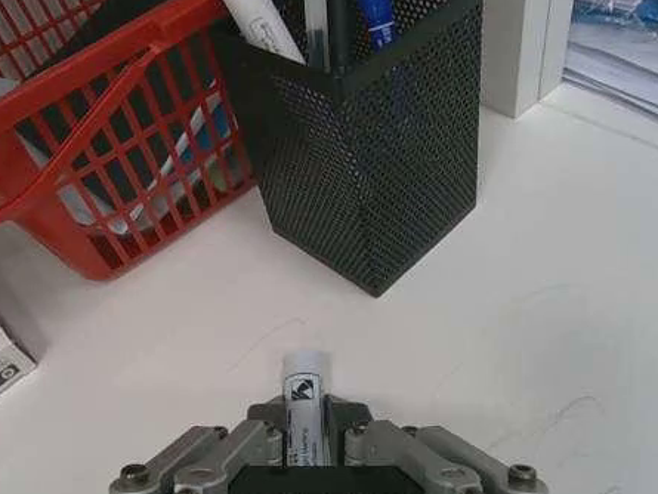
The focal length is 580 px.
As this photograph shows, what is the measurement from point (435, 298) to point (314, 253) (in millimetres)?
60

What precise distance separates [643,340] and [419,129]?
115 millimetres

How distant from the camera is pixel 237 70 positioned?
22.0 centimetres

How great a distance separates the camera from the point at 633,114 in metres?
0.30

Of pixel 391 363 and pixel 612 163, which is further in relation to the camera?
pixel 612 163

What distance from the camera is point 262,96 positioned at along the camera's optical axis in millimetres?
217

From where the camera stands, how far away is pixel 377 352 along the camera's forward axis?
0.777ft

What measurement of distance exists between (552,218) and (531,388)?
0.288 feet

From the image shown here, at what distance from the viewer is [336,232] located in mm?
241

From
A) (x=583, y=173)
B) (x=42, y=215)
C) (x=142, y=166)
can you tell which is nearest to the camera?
(x=42, y=215)

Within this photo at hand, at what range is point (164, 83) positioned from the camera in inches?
9.38

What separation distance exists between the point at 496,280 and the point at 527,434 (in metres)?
0.07

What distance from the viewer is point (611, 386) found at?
0.696ft

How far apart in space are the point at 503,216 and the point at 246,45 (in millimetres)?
142

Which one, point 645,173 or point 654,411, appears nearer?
point 654,411

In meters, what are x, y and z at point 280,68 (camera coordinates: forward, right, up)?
(0.197, -0.017, 0.060)

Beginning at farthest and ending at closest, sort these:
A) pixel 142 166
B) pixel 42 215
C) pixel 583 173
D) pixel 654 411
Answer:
pixel 583 173 > pixel 142 166 > pixel 42 215 > pixel 654 411

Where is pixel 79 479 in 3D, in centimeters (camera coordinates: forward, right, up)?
(21.9, -10.0, -9.4)

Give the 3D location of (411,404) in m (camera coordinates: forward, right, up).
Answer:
(0.219, 0.031, -0.060)

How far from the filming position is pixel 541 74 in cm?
31.4

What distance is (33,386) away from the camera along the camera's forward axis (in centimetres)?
25.2

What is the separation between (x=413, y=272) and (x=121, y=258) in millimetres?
142

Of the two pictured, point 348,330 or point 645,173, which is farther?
point 645,173
